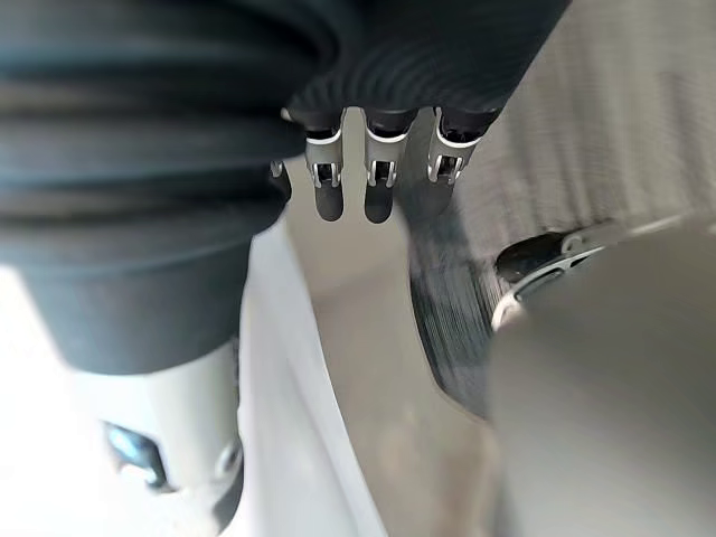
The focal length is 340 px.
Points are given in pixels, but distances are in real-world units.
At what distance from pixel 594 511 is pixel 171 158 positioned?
12.8 centimetres

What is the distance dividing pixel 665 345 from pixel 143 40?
0.498ft

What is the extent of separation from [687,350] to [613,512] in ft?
0.184

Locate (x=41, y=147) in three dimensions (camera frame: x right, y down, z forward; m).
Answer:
(-0.036, -0.015, 0.038)

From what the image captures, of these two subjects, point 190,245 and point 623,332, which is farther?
point 623,332

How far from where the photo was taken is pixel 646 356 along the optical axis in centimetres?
10.9

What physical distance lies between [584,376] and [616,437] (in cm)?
2.5

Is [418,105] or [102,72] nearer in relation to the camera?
[102,72]

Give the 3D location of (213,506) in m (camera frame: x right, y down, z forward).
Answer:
(-0.026, 0.043, 0.064)

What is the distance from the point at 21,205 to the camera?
4.0cm

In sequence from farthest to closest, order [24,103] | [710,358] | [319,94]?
[710,358]
[319,94]
[24,103]

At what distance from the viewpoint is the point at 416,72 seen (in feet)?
0.221

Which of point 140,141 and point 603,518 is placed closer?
point 140,141

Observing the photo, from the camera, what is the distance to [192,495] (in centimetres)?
6.1

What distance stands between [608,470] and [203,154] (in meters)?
0.124

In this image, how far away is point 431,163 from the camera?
161 mm

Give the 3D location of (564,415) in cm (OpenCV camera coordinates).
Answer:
(7.1, 4.5, 11.2)

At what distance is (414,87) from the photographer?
0.074 meters

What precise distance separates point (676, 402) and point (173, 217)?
5.11 inches

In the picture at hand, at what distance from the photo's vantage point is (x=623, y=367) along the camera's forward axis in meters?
0.109

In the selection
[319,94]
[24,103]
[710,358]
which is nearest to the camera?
[24,103]

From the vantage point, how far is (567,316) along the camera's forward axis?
0.146 metres

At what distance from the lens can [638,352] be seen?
111 millimetres
